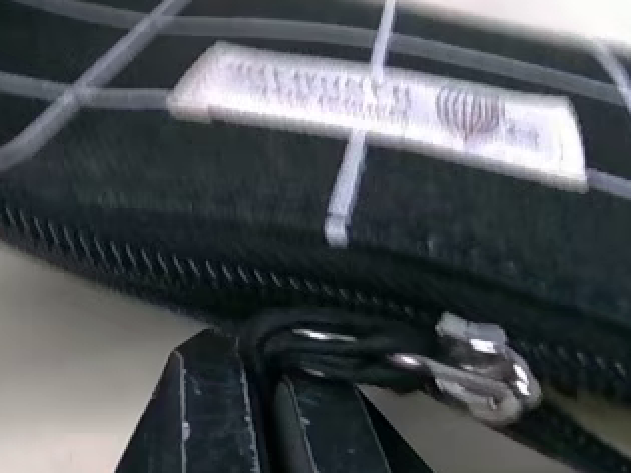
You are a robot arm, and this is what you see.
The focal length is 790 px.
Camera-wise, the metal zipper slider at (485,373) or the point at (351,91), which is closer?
The metal zipper slider at (485,373).

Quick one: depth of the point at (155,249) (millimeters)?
85 mm.

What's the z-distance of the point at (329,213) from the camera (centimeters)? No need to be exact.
9 cm.

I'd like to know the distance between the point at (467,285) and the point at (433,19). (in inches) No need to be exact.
3 in.

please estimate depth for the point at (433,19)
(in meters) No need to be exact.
0.15 m.

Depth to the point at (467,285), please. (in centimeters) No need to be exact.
9 cm.

